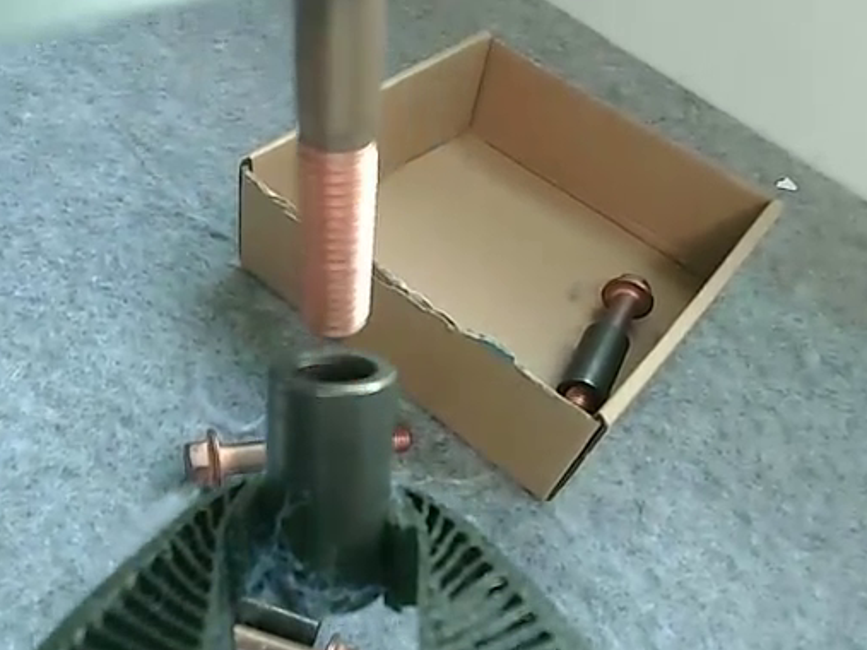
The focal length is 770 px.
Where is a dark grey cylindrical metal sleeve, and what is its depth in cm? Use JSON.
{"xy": [334, 401], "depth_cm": 9.4}
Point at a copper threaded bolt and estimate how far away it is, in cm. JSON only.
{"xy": [211, 460], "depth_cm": 23.2}
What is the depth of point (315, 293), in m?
0.09
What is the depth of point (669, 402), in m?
0.29
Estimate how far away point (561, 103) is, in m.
0.34
